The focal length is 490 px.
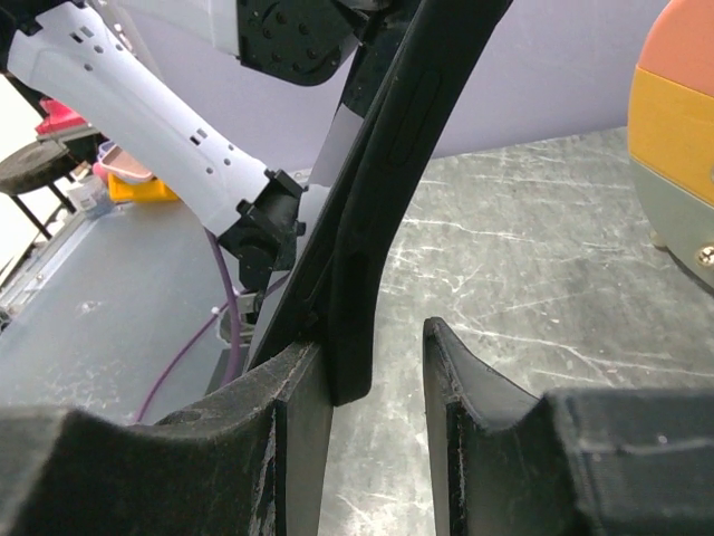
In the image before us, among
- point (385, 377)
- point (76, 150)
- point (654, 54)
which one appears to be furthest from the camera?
point (76, 150)

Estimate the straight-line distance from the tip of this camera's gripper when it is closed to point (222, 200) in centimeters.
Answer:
30.1

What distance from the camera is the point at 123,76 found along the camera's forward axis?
0.385 meters

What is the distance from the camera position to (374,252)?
0.329 feet

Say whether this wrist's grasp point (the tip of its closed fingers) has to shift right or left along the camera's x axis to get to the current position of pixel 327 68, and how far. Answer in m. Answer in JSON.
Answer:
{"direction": "left", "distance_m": 0.025}

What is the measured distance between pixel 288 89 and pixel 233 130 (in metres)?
0.115

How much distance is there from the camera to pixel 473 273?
1.628 feet

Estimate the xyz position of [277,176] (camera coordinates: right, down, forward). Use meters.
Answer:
(-0.071, -0.082, 0.444)

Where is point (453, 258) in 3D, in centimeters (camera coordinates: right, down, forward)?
(10.6, -1.0, 52.3)

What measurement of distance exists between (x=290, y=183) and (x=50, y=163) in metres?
1.495

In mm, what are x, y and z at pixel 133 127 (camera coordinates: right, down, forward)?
(-174, -110, 394)

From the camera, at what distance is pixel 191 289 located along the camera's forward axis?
631 mm

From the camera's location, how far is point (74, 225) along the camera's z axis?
884mm

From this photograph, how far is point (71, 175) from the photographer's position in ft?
5.481

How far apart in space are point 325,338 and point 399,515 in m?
0.282

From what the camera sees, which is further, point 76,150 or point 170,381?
point 76,150

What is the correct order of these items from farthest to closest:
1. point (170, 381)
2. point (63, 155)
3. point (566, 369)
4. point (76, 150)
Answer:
point (63, 155), point (76, 150), point (170, 381), point (566, 369)

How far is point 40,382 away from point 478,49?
668 mm

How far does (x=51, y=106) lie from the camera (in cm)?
129.9

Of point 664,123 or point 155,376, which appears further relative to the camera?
point 155,376

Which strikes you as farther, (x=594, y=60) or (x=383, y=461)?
(x=594, y=60)

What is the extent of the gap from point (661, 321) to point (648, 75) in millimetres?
199

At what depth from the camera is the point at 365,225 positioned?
95mm

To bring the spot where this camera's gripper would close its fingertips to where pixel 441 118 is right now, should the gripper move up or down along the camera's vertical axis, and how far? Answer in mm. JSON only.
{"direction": "up", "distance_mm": 44}

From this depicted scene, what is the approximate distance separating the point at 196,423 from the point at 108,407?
20.81 inches

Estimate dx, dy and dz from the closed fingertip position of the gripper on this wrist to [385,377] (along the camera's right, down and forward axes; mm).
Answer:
(18, 82, 290)

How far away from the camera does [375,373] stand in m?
0.448
